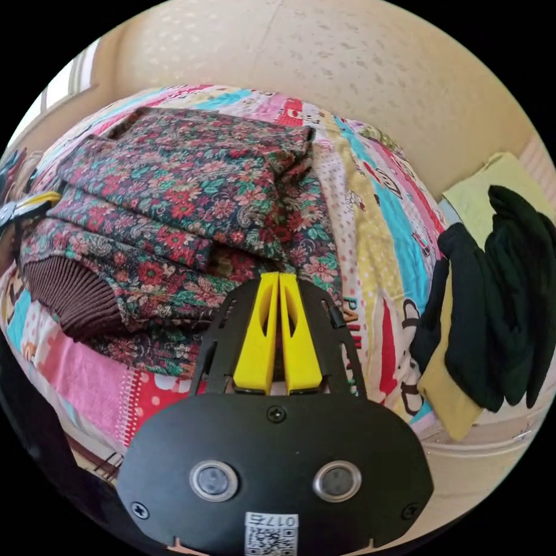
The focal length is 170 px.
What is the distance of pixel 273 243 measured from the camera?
203 millimetres

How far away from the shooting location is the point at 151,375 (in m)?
0.111

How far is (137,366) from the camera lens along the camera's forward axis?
0.349 feet

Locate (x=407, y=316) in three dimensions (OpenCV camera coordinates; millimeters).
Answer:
(230, 65, 244)

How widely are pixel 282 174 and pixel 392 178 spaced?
621 millimetres

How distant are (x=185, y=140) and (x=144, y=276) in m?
0.369

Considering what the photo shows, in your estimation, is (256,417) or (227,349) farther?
(227,349)

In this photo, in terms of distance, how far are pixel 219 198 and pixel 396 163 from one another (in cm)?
117.5

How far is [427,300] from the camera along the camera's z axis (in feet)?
0.967

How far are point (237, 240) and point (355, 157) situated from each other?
0.673 metres

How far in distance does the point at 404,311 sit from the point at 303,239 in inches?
8.58

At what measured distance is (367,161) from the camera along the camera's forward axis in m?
0.567

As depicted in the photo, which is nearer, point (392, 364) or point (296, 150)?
point (392, 364)

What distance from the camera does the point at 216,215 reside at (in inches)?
7.55

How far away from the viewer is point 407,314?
24.6 centimetres

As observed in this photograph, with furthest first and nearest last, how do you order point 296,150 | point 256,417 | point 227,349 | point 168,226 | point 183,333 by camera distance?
point 296,150
point 168,226
point 183,333
point 227,349
point 256,417

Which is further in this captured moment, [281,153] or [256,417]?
[281,153]

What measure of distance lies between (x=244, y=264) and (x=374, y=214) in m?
0.353

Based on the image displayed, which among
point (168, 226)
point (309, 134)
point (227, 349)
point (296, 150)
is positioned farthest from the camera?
point (309, 134)

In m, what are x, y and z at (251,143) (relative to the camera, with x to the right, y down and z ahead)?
(-0.060, -0.310, 0.320)

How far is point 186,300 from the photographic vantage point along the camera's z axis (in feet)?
0.421

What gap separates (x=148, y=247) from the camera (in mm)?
150

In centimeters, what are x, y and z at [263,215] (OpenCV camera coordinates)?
(-1.8, -7.9, 20.7)
